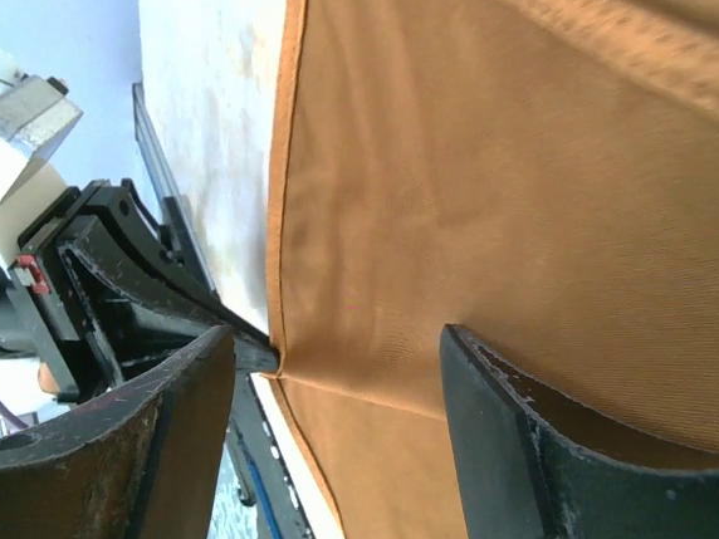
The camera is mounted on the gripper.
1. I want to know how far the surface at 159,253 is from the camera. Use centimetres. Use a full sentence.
The picture puts the surface at 159,253 at a depth of 27 centimeters.
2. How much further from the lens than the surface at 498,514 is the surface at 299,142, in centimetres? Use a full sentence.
The depth gap between the surface at 498,514 and the farther surface at 299,142 is 12 centimeters.
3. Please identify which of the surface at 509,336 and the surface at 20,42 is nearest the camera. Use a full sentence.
Looking at the surface at 509,336 and the surface at 20,42, what sits nearer the lens is the surface at 509,336.
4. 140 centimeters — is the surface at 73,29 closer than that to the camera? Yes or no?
yes
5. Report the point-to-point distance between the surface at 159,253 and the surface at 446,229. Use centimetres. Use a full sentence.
Between the surface at 159,253 and the surface at 446,229, the distance is 18 centimeters.
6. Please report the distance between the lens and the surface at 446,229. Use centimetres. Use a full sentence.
The range from the camera to the surface at 446,229 is 15 centimeters.
